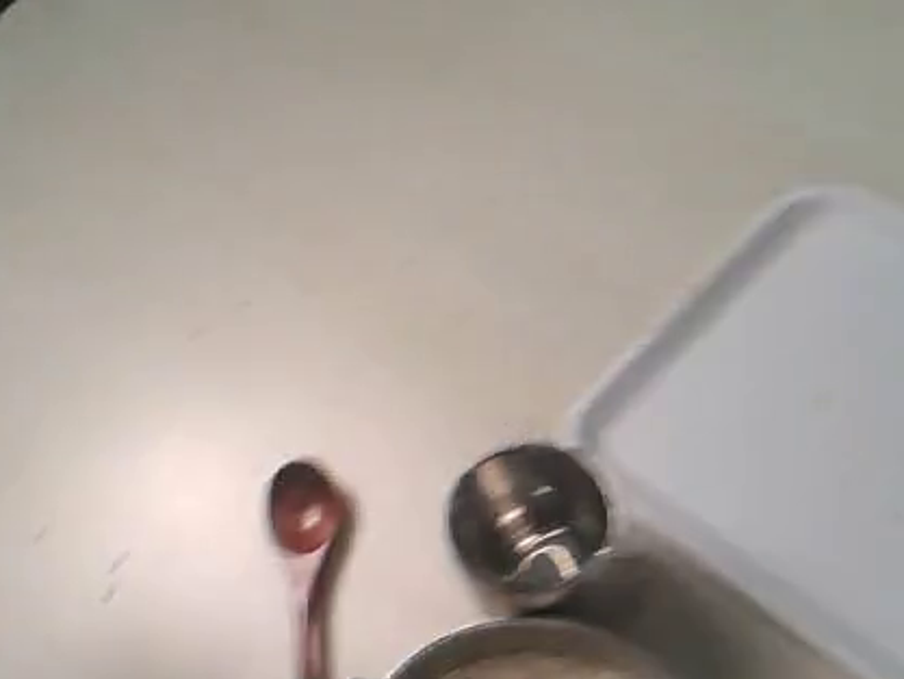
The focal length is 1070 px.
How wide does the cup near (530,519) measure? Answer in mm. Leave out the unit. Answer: 60
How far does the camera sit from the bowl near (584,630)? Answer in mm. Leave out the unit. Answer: 377
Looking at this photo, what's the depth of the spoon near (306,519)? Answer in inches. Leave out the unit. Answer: 20.5
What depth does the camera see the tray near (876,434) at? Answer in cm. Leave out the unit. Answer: 45.4
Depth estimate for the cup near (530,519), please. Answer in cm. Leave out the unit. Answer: 42.0
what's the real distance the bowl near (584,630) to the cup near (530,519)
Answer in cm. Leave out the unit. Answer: 5.8
